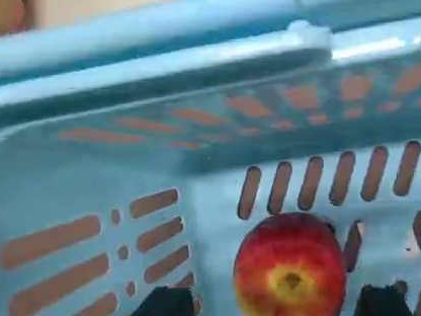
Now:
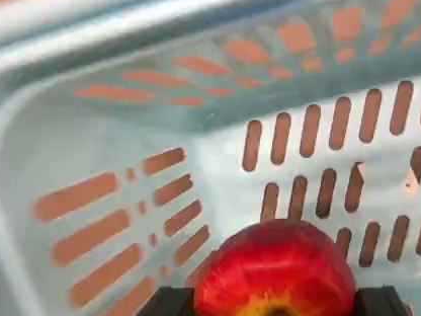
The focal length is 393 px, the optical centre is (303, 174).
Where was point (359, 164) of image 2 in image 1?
[359, 222]
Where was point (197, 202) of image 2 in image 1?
[185, 247]
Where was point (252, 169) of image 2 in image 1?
[247, 217]
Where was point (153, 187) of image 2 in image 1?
[139, 231]
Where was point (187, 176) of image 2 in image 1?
[178, 219]
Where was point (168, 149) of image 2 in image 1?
[160, 191]
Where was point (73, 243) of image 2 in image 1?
[37, 293]
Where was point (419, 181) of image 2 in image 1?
[420, 247]
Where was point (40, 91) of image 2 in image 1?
[19, 133]
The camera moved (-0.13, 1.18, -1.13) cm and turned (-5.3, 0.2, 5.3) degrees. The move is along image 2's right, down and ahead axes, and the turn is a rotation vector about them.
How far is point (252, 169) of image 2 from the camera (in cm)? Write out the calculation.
In image 1: (247, 217)
Lens distortion: small
Without the rotation = (247, 217) rotated by (5.3, -0.2, -5.3) degrees = (248, 186)
Shift in y = 186 − 169 = 17 px
Pixels from centre = 186 − 174 = 12 px
Depth = (focal length × move down − pixels from centre × move ahead) / shift = (393 × 1.18 − 12 × (-1.13)) / 17 = (463.74 − (-13.56)) / 17 = 477.3 / 17 = 28.1 cm
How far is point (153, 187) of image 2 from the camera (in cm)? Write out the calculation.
In image 1: (139, 231)
Lens distortion: small
Without the rotation = (139, 231) rotated by (5.3, -0.2, -5.3) degrees = (143, 209)
Shift in y = 209 − 187 = 22 px
Pixels from centre = 209 − 174 = 35 px
Depth = (focal length × move down − pixels from centre × move ahead) / shift = (393 × 1.18 − 35 × (-1.13)) / 22 = (463.74 − (-39.55)) / 22 = 503.29 / 22 = 22.9 cm
